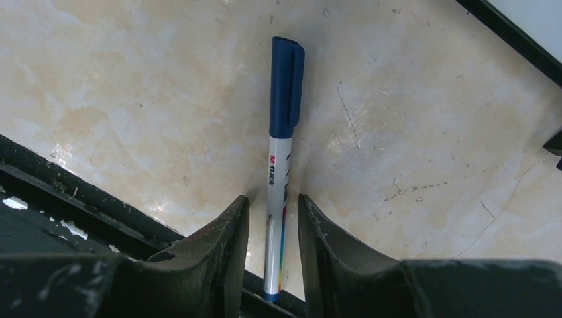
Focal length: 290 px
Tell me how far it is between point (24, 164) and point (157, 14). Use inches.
Roughly 4.3in
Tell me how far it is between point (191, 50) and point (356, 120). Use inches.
Roughly 3.2in
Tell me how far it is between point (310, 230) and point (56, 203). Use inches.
Roughly 5.8in
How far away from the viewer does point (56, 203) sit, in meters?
Roughly 0.157m
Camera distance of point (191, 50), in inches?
Roughly 4.9in
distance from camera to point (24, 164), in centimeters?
Roughly 14.9cm
